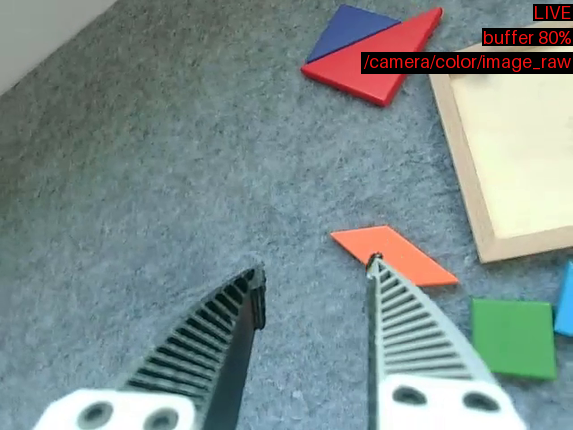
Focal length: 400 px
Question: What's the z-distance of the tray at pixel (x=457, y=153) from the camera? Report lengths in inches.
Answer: approx. 8.9 in

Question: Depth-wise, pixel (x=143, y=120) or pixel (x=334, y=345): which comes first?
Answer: pixel (x=334, y=345)

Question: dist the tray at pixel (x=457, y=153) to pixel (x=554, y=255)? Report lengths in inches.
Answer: approx. 2.8 in

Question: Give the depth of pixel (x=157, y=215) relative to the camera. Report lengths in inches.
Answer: approx. 12.3 in

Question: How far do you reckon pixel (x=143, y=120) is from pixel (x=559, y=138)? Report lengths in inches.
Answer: approx. 11.6 in

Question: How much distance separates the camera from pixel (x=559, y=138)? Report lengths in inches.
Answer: approx. 8.4 in

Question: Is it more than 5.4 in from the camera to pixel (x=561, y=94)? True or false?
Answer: true

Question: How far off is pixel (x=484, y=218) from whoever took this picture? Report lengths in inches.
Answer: approx. 8.4 in

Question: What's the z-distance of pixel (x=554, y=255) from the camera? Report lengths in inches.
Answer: approx. 8.1 in

